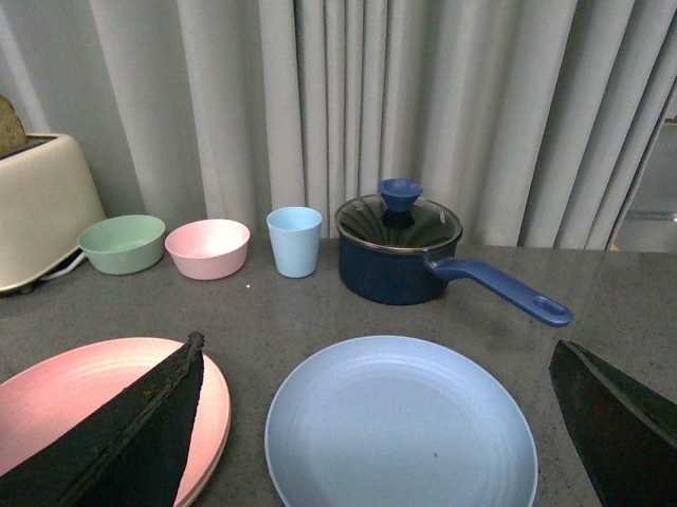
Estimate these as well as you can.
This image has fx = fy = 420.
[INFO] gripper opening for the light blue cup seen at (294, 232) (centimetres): 6.6
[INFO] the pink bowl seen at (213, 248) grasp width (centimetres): 11.3
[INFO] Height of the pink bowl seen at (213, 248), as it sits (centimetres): 4.4
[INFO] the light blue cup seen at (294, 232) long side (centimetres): 10.7
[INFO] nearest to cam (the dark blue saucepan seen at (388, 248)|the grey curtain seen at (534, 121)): dark blue saucepan
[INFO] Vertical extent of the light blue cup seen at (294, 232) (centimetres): 8.2
